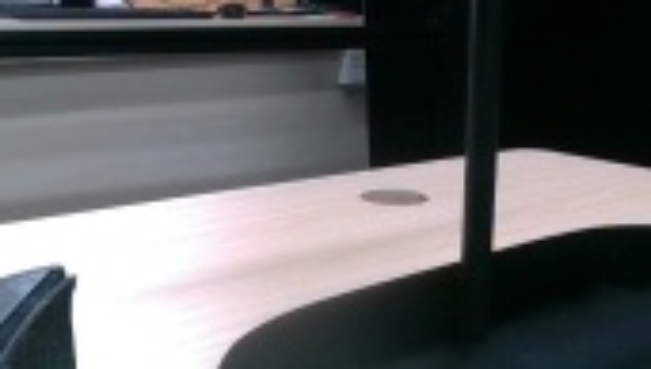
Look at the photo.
The depth of the rack at pixel (485, 89) is 0.32 m.
The photo places the small dark disc at pixel (394, 195) at a depth of 0.59 m.
As far as I can tell, the spot at (310, 119) is 1.77 m from the camera.
Seen from the camera, the spot at (32, 85) lies at a depth of 1.43 m.
When the spot at (534, 260) and the spot at (20, 142) are compared by camera distance, the farther is the spot at (20, 142).
The spot at (245, 180) is at a depth of 1.70 m.
From the lens, the spot at (352, 150) is about 1.85 m away.
